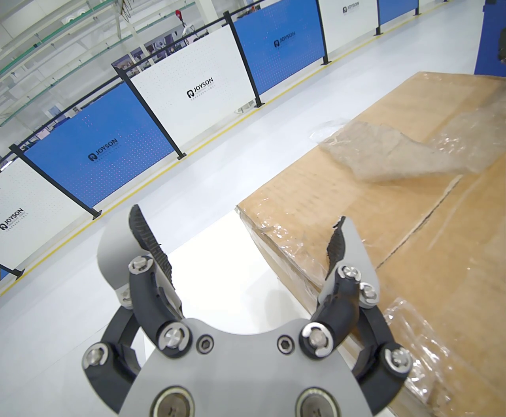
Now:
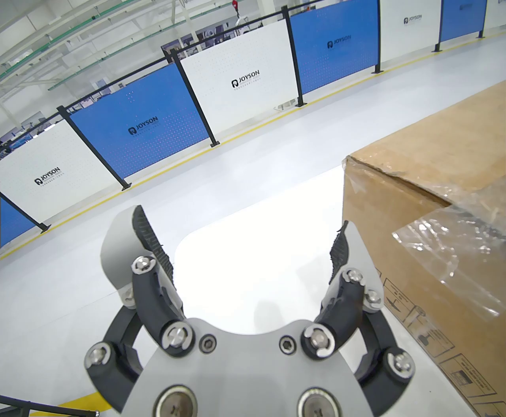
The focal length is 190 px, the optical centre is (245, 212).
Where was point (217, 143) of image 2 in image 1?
[184, 155]
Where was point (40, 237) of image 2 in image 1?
[16, 284]
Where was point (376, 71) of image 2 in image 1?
[325, 62]
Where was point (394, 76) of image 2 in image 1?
[342, 64]
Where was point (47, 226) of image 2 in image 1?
[21, 271]
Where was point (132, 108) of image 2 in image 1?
[88, 133]
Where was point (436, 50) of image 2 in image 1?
[377, 34]
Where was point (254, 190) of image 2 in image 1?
[227, 197]
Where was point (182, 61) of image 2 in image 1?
[134, 77]
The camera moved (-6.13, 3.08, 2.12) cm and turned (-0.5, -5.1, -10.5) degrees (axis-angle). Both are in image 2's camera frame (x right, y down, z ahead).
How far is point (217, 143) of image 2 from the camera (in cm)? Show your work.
Match in image 1: (184, 155)
Lens distortion: small
Corrected for the turn = (184, 155) rotated by (0.5, 5.1, 10.5) degrees = (213, 146)
Disparity in x = 213 − 217 = -4 px, too small to triangulate
Estimated depth ≈ 259.6 cm
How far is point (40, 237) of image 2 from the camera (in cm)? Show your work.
Match in image 1: (16, 284)
Lens distortion: too large to triangulate
Estimated depth ≈ 239.0 cm
